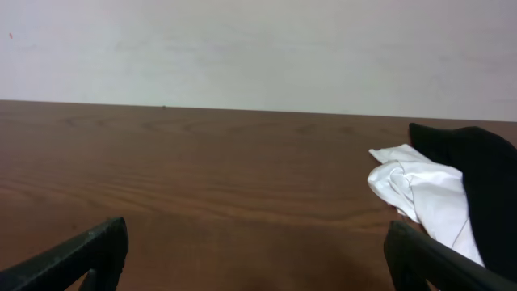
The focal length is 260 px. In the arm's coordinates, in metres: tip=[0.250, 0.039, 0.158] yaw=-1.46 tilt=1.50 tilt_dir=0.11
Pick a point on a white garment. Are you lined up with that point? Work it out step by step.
White garment: at (417, 184)
Where the gripper would land if lowered straight down: below the picture
Gap right in the picture ≈ 0.211 m
Gap up in the picture ≈ 0.219 m
Picture right, in the arm's axes = (cos(yaw), sin(yaw)) = (cos(-1.46), sin(-1.46)) = (0.111, -0.994)
Picture up, in the arm's axes = (-sin(yaw), cos(yaw)) = (0.994, 0.111)
Move = gap right · picture right + gap up · picture up = 0.211 · (0.111, -0.994) + 0.219 · (0.994, 0.111) = (0.241, -0.185) m
Goal = tip + move = (0.250, 0.039) + (0.241, -0.185) = (0.491, -0.146) m
Distance to move = √(0.241² + (-0.185)²) = 0.304 m
Lined up (within 0.02 m)? 0.304 ≥ 0.02, so no
